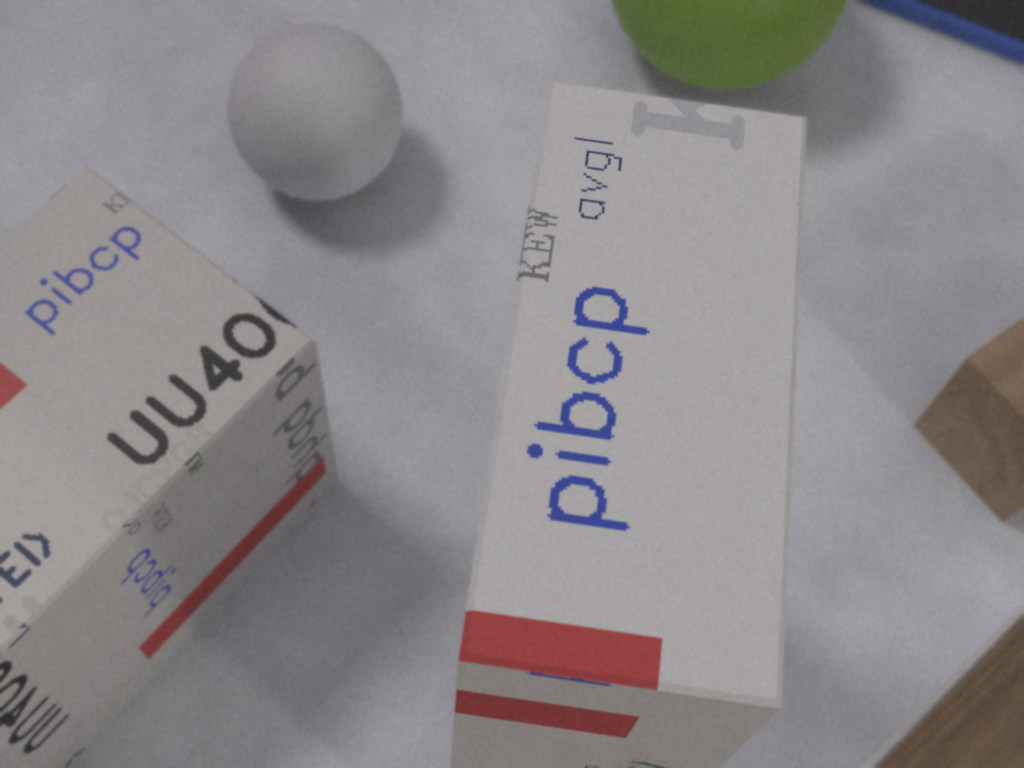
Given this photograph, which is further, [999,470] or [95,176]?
[999,470]

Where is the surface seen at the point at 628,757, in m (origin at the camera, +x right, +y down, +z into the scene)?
(0.016, 0.052, 0.182)

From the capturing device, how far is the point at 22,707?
0.264 metres

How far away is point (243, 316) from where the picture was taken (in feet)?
0.898

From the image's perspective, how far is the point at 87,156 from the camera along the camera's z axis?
38.2 cm

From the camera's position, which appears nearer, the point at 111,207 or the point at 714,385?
the point at 714,385

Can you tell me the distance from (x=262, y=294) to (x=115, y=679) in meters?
0.116

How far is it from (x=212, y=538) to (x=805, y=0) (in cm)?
21.2

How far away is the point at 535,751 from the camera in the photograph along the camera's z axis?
0.187 metres

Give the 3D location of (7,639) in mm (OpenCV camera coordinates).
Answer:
(-92, 47, 241)

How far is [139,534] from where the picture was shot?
25.9 centimetres

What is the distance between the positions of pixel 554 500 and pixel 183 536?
144 mm

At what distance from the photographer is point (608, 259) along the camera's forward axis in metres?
0.172

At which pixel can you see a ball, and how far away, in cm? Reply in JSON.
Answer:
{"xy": [315, 111], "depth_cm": 34.0}

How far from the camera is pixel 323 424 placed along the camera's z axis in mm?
307

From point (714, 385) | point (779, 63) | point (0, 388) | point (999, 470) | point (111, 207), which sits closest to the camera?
point (714, 385)

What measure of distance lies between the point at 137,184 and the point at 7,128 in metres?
0.044

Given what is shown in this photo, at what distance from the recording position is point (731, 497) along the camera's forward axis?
0.158 metres
